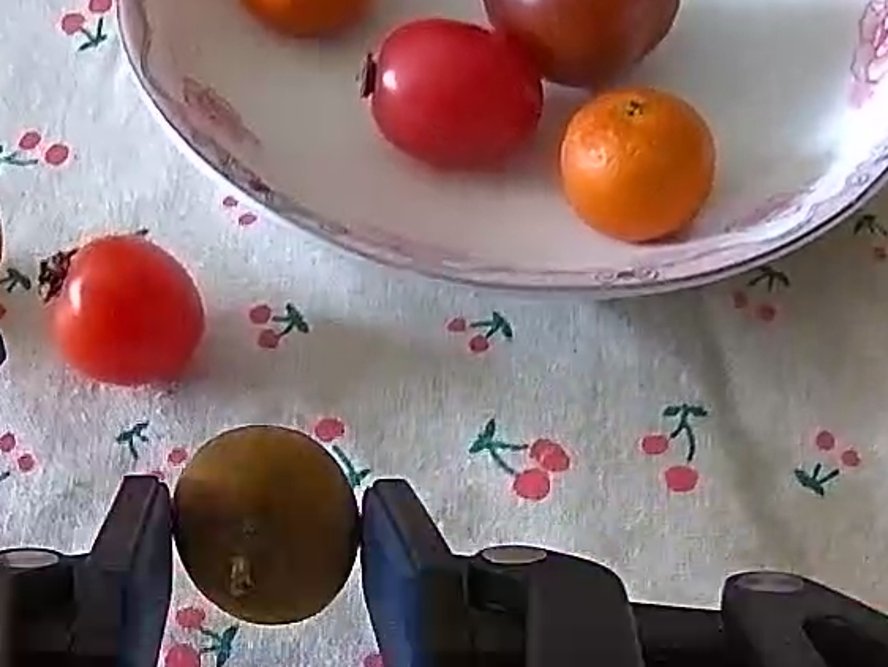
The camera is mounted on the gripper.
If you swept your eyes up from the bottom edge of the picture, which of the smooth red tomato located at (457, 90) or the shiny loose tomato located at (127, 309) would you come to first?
The shiny loose tomato

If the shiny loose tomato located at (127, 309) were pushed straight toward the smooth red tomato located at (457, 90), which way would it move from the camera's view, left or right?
Right

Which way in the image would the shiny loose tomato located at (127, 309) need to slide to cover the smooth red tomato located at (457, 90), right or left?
Right

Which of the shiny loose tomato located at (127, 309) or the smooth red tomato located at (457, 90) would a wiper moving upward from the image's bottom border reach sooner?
The shiny loose tomato

